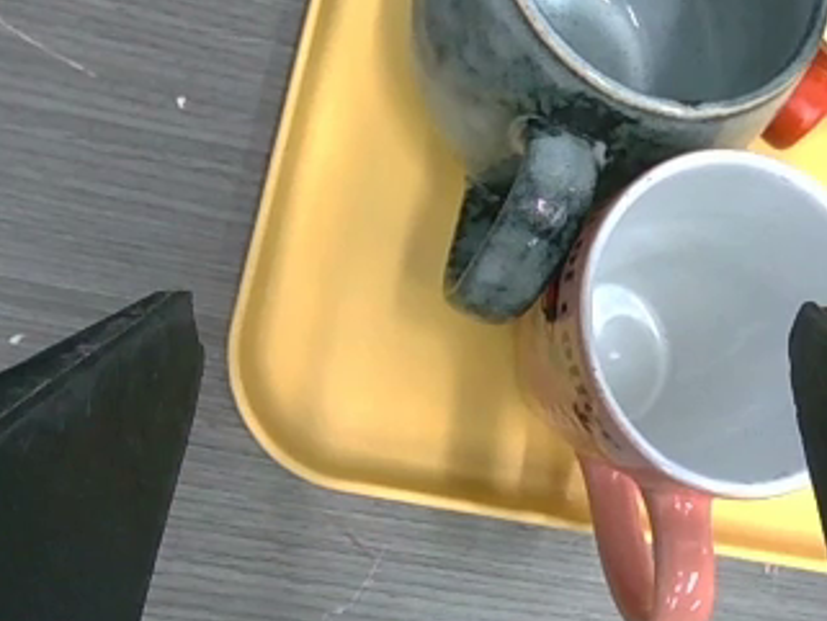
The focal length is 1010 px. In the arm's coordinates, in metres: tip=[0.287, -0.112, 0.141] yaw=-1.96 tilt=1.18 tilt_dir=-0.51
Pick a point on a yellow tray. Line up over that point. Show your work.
Yellow tray: pixel (367, 387)
Spot straight below the gripper: (360, 391)
Gap right in the image ≈ 0.001 m
Gap up in the image ≈ 0.002 m
Image right, in the arm's axes = (cos(yaw), sin(yaw)) = (cos(-1.96), sin(-1.96)) = (-0.379, -0.925)
Image up, in the arm's axes = (-sin(yaw), cos(yaw)) = (0.925, -0.379)
Move = gap right × image right + gap up × image up = 0.001 × (-0.379, -0.925) + 0.002 × (0.925, -0.379) = (0.001, -0.002) m
Target = tip + move = (0.287, -0.112) + (0.001, -0.002) = (0.288, -0.114) m
Distance to move = √(0.001² + (-0.002)²) = 0.002 m
Lined up already (within 0.02 m)? 0.002 < 0.02, so yes
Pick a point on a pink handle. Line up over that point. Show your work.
Pink handle: pixel (665, 581)
Spot straight below the gripper: (360, 391)
Gap right in the image ≈ 0.053 m
Gap up in the image ≈ -0.041 m
Image right, in the arm's axes = (cos(yaw), sin(yaw)) = (cos(-1.96), sin(-1.96)) = (-0.379, -0.925)
Image up, in the arm's axes = (-sin(yaw), cos(yaw)) = (0.925, -0.379)
Move = gap right × image right + gap up × image up = 0.053 × (-0.379, -0.925) + (-0.041) × (0.925, -0.379) = (-0.058, -0.033) m
Target = tip + move = (0.287, -0.112) + (-0.058, -0.033) = (0.229, -0.145) m
Distance to move = √((-0.058)² + (-0.033)²) = 0.067 m
Lined up already (within 0.02 m)? 0.067 ≥ 0.02, so no
